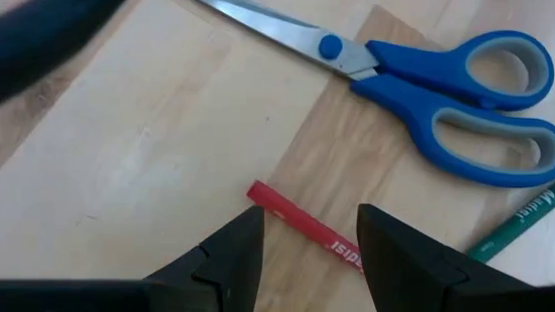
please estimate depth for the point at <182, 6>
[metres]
Roughly 0.143 m.

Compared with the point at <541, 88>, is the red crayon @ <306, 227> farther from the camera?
no

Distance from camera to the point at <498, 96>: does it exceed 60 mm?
yes

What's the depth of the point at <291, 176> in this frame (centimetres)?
Close to 13.5 cm.

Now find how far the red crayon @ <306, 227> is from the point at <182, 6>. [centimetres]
Looks like 10.8 cm.

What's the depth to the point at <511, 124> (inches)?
I'd estimate 5.6 in.

